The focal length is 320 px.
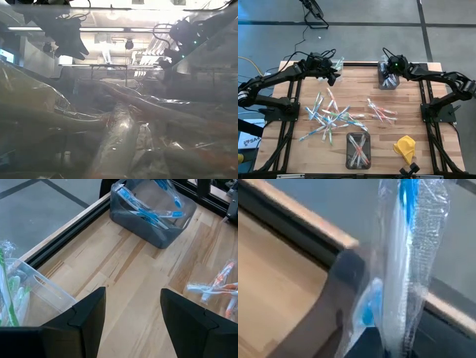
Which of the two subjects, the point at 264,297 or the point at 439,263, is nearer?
the point at 264,297

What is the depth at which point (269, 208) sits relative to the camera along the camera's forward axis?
28.5cm

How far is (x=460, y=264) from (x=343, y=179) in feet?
2.332

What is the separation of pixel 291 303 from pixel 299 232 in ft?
0.211

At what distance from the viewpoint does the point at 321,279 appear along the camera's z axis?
26.2cm

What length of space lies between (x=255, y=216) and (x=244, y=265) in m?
0.053

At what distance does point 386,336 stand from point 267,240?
8.18 inches

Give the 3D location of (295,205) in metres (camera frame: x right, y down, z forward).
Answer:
(-0.056, -0.057, 0.292)

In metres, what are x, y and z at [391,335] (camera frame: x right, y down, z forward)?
(0.011, 0.021, 0.096)

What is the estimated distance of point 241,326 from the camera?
0.765ft

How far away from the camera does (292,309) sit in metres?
0.244

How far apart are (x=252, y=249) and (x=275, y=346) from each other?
9.1 centimetres

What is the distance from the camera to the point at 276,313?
0.793 feet

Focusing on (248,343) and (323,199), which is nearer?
(248,343)

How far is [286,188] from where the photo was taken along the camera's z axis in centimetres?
153.2

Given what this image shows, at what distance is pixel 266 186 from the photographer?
306 mm

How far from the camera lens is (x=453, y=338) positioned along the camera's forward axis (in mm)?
186

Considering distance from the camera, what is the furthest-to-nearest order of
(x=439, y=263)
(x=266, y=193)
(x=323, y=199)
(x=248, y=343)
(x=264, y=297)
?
(x=323, y=199), (x=439, y=263), (x=266, y=193), (x=264, y=297), (x=248, y=343)

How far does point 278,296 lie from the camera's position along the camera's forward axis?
0.250m

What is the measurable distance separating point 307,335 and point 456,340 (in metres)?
0.107

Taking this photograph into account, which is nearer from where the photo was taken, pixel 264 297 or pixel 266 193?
pixel 264 297

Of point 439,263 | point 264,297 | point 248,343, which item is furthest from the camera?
point 439,263

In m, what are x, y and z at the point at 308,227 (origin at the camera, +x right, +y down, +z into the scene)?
(-0.042, -0.036, 0.276)
